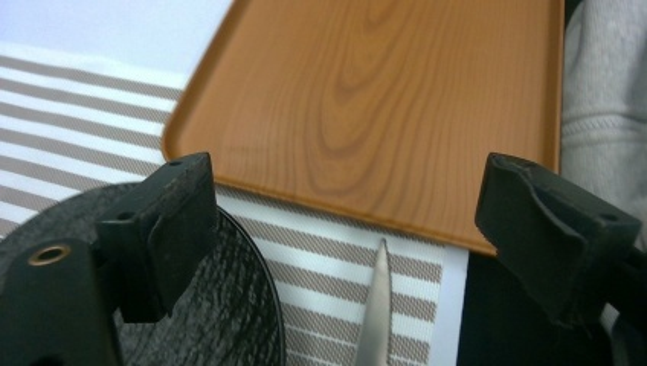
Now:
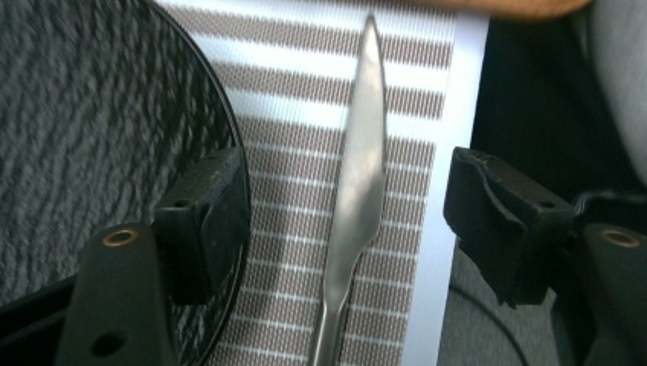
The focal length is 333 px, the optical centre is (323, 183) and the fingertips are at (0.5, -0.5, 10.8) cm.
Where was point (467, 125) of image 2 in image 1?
[455, 329]
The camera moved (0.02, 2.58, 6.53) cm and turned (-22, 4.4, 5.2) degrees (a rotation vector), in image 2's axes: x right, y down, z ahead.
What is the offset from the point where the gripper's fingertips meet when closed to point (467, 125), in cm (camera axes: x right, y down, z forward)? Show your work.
Match in image 1: (455, 329)
Lens distortion: small
Without the rotation = (455, 329) rotated by (22, -4.4, -5.2) degrees = (423, 181)
Parallax in y = 181 - 125 = 56 px
Pixels from centre = 181 - 183 = -2 px
Depth = (focal length * move down - pixels from centre * move ahead) / parallax = (333 * 2.58 - (-2) * 6.53) / 56 = (859.14 - (-13.06)) / 56 = 872.2 / 56 = 15.6 cm
Right of the camera = (x - centre x) * depth / focal length = (467 - 323) * 15.6 / 333 = 6.7 cm
Down from the camera = (y - centre y) * depth / focal length = (125 - 183) * 15.6 / 333 = -2.7 cm
From the fingertips = (right, down, depth) - fingertips = (6.7, -2.7, 15.6) - (0.5, -0.5, 10.8) = (6.2, -2.2, 4.8) cm
If I closed now, would that point be between the fingertips? no
